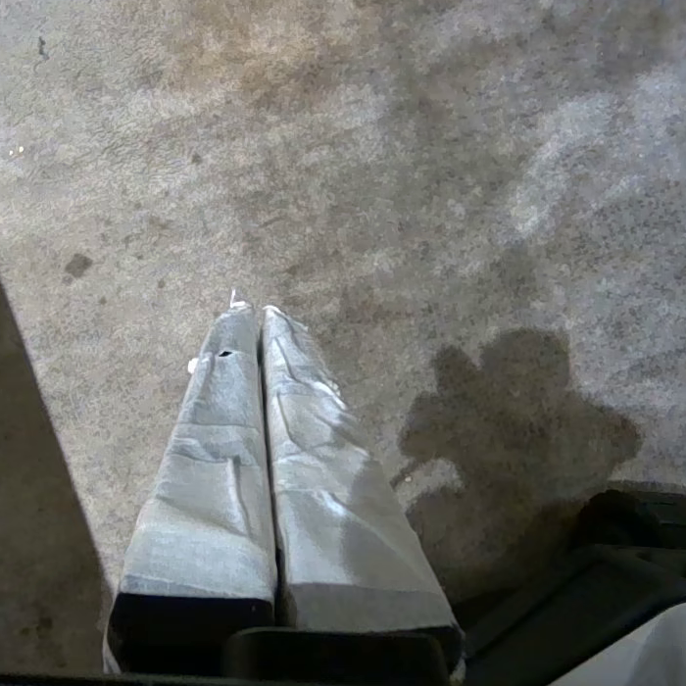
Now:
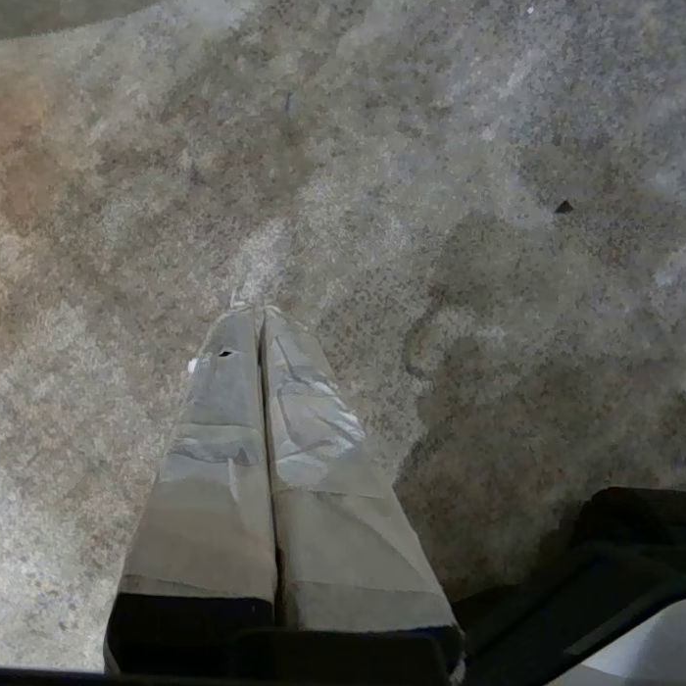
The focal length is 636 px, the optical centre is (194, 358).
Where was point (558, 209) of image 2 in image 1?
out of view
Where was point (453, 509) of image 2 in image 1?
[644, 440]
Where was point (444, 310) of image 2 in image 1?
out of view
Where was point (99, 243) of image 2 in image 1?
[429, 43]
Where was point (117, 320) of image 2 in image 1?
[412, 124]
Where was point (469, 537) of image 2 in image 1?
[647, 473]
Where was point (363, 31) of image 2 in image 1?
out of view
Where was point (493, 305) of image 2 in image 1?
out of view
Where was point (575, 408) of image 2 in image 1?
out of view
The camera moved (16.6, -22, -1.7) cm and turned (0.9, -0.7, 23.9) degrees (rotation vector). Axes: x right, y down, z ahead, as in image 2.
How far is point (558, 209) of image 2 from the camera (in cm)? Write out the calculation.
Same point in image 1: out of view, so can't triangulate
Depth ~ 53.8 cm
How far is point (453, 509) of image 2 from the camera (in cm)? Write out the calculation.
Same point in image 1: (644, 440)
Lens distortion: too large to triangulate
Depth ~ 55.7 cm
